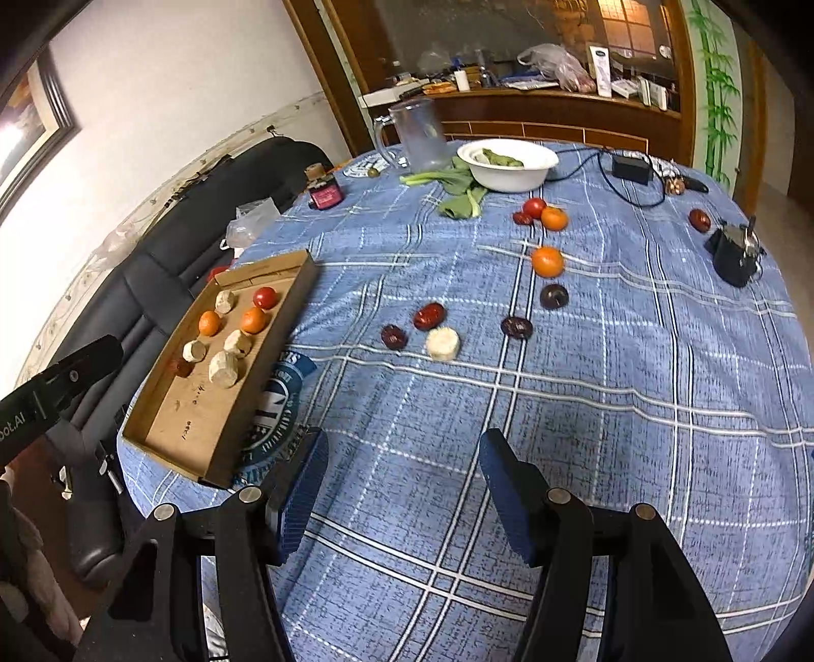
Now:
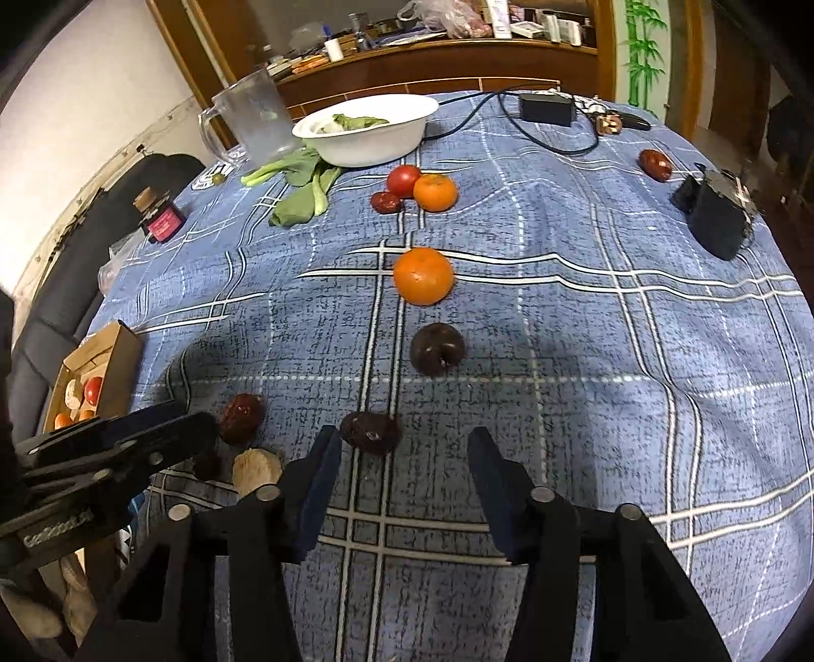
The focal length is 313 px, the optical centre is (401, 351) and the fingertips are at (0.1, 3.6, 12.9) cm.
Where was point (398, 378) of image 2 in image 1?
[530, 309]
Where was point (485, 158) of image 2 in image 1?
[585, 202]
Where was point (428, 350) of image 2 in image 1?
[550, 295]
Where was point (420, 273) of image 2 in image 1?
[547, 259]
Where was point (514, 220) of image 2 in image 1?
[599, 242]
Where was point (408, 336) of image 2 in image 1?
[537, 291]
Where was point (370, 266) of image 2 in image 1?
[517, 251]
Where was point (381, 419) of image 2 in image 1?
[524, 320]
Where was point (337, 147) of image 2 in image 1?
[486, 174]
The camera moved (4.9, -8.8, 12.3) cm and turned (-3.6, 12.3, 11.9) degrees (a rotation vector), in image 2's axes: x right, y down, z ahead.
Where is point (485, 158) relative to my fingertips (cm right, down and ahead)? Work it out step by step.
Match in image 1: (585, 202)
Lens distortion: too large to triangulate
Depth by eye: about 25.0 cm
Right of the camera: about 8.0 cm
Down from the camera: about -18.4 cm
Offset = (right, down, depth) - fingertips = (8.0, -18.4, 25.0) - (0.1, 3.6, 12.9) = (7.9, -22.0, 12.1) cm
Between the fingers? no
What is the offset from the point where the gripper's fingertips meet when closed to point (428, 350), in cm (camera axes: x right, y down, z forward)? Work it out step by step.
Match in image 1: (550, 295)
Lens distortion: too large to triangulate
Depth by eye: about 14.7 cm
Right of the camera = (x - centre x) * depth / focal length = (428 - 401) * 14.7 / 313 = 1.3 cm
Down from the camera = (y - centre y) * depth / focal length = (350 - 351) * 14.7 / 313 = 0.0 cm
Offset = (right, down, depth) - fingertips = (1.3, 0.0, 14.7) - (0.1, 3.6, 12.9) = (1.2, -3.6, 1.8) cm
Between the fingers? no
